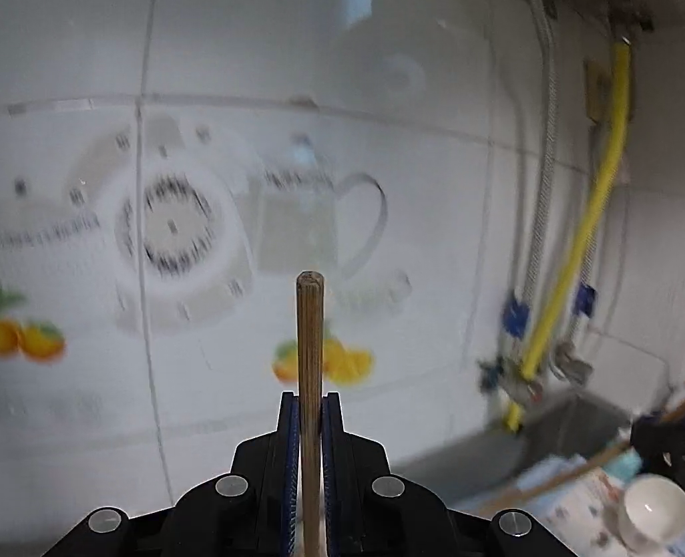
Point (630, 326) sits 21 in from the camera.
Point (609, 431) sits 22 in from the camera.
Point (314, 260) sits 13 in from the camera.
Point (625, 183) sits 19 in from the camera.
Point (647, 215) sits 20 in from the camera.
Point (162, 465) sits 12 in from the camera.
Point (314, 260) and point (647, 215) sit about 21 in from each other.
